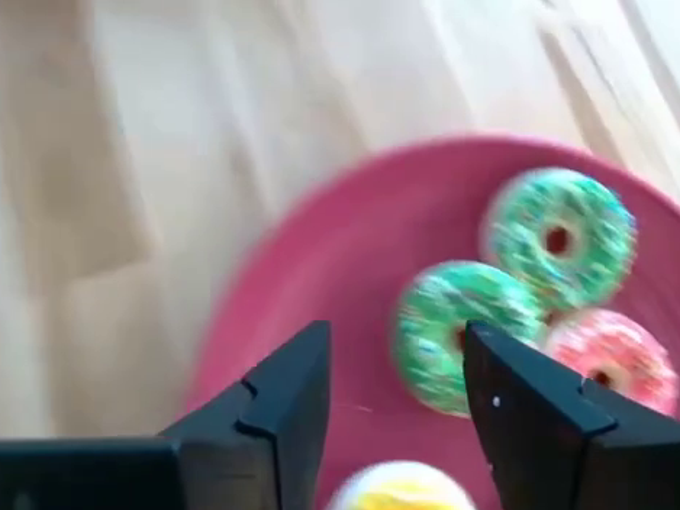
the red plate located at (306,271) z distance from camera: 16.5 centimeters
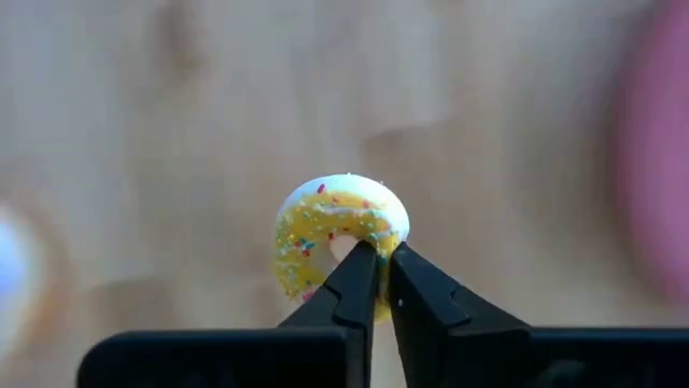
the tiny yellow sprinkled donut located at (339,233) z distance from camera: 10.6 centimeters
